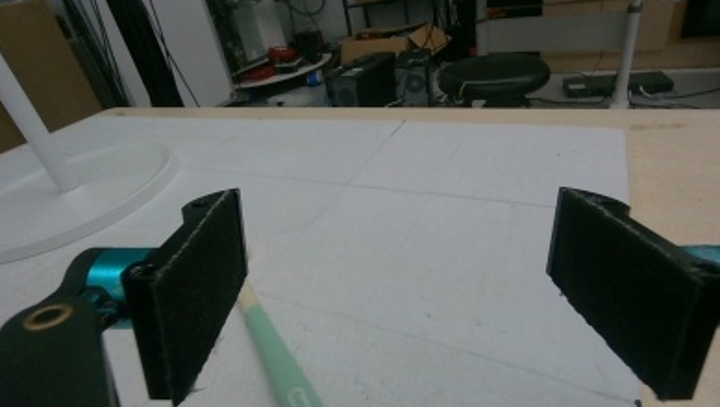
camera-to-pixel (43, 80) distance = 4 ft
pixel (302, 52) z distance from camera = 9 ft
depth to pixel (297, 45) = 10 ft
